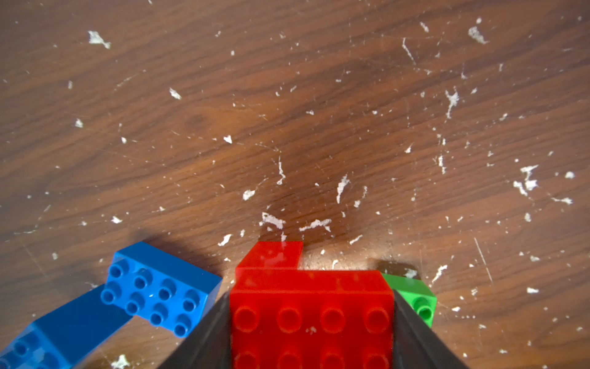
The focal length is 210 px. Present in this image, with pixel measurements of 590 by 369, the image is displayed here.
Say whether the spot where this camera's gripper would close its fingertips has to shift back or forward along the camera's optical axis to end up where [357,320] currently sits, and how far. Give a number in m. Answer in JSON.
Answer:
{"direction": "back", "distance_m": 0.021}

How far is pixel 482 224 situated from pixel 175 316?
0.665 feet

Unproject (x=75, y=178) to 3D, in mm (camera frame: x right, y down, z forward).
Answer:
(-163, -5, 147)

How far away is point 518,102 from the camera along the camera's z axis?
0.125 metres

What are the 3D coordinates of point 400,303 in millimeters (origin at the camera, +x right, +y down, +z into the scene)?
(34, 38, 73)

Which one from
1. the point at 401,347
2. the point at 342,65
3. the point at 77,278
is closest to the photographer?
the point at 401,347

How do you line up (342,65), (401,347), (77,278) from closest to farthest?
(401,347) → (342,65) → (77,278)

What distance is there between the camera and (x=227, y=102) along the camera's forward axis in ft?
0.446

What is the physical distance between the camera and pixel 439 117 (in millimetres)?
128

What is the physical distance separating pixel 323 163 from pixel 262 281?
0.078m

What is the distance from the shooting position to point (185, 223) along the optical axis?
0.145 meters

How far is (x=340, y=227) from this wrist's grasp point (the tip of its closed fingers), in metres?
0.055

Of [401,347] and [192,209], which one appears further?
[192,209]

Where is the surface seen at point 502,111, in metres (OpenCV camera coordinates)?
(0.120, -0.042, 0.126)

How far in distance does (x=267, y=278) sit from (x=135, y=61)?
158 millimetres

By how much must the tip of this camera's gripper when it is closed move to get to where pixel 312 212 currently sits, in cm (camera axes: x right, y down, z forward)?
(0.5, -3.4, 4.3)

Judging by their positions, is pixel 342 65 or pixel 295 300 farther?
pixel 342 65

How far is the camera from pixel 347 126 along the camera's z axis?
0.132 m

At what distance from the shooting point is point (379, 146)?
0.433 feet

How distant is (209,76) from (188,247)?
0.110 meters

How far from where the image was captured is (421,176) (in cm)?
13.2

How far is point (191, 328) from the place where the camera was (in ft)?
0.425

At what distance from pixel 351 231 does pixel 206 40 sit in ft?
0.491

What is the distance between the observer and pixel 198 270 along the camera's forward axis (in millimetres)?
142

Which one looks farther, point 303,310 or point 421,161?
point 421,161

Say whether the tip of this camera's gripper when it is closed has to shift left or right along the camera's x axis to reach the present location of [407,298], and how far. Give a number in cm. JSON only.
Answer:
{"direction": "right", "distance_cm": 5.9}

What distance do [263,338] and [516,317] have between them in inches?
6.64
